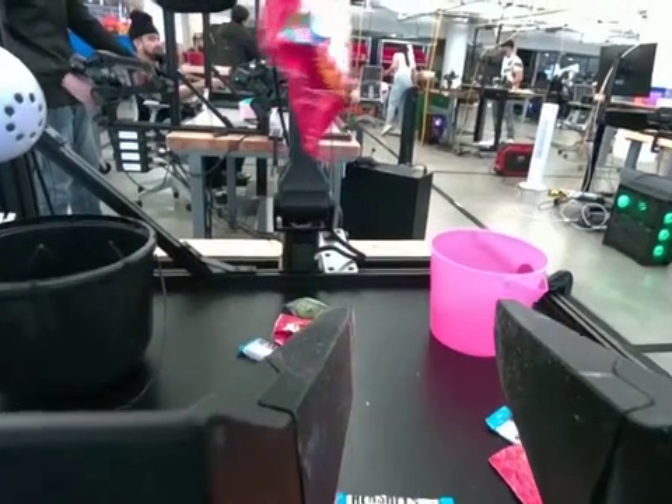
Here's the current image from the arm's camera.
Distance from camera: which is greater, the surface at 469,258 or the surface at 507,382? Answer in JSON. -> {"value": "surface at 469,258"}
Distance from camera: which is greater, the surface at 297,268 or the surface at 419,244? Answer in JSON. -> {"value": "surface at 419,244"}
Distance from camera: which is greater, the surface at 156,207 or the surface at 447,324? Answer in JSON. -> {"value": "surface at 156,207"}
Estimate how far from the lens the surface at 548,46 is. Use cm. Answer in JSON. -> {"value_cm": 498.4}
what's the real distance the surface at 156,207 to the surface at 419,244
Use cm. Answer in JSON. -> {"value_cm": 294.1}
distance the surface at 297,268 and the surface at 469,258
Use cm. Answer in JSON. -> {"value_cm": 26.0}
